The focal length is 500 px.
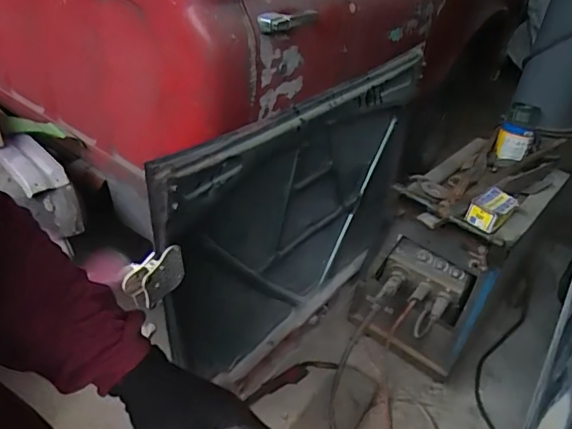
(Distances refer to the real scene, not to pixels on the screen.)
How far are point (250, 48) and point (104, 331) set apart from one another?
2.617 feet

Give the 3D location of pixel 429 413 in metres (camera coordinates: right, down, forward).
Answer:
(0.469, 0.650, 1.656)

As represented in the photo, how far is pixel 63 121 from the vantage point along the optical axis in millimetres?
1538

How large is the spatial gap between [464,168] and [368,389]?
76.4cm

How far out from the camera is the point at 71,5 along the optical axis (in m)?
1.267

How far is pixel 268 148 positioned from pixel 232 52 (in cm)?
28.4

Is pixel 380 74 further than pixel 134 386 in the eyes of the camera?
Yes

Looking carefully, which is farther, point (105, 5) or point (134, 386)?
point (105, 5)

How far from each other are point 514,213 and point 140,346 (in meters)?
1.213

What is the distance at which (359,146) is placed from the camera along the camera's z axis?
1.659m

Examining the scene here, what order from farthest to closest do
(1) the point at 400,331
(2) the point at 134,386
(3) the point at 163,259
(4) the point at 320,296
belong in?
(4) the point at 320,296
(1) the point at 400,331
(3) the point at 163,259
(2) the point at 134,386

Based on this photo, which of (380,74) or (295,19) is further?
(380,74)

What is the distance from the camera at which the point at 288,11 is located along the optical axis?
1128mm

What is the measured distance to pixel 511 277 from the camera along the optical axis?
2.073 meters

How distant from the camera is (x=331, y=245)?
5.843ft

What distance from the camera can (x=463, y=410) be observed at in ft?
5.524

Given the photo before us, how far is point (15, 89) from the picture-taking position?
5.236 feet

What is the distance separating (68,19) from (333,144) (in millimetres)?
802

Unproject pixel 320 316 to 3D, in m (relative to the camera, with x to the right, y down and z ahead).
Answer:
(0.121, 0.360, 1.786)

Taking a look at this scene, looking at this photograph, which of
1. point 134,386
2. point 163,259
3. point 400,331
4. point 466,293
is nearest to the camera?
point 134,386

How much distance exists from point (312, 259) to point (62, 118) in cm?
92.0

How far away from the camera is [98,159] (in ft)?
4.831

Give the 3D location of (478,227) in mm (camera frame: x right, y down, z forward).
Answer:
(490, 34, 1300)
